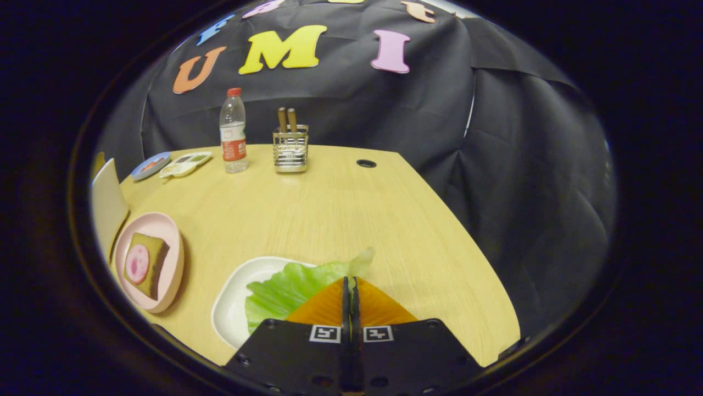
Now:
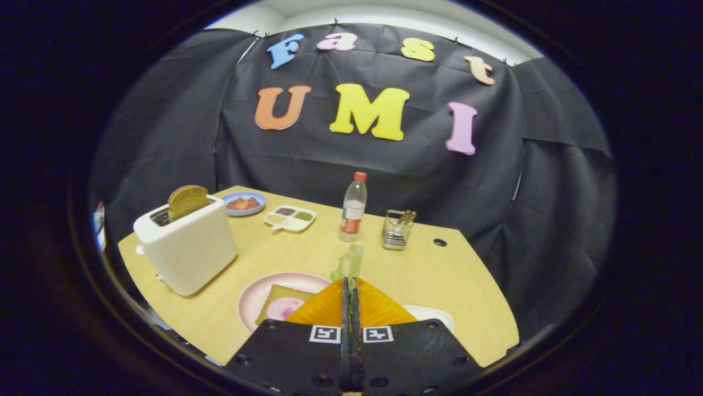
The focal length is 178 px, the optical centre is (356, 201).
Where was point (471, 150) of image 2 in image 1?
[404, 69]
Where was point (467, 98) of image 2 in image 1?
[399, 29]
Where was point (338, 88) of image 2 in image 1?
[251, 38]
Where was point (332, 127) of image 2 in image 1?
[241, 71]
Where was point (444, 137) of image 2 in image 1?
[368, 58]
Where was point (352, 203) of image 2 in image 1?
[228, 124]
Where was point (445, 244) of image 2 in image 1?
[373, 165]
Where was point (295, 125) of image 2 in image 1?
[206, 80]
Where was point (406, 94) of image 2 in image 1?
[323, 28]
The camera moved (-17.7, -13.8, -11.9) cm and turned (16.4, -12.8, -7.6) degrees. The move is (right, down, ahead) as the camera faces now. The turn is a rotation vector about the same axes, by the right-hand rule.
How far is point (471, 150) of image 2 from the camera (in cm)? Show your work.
Same point in image 1: (404, 69)
Lens distortion: too large to triangulate
Depth by eye ≈ 70.6 cm
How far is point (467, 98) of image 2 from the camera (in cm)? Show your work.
Same point in image 1: (399, 29)
Lens distortion: too large to triangulate
Depth by eye ≈ 61.9 cm
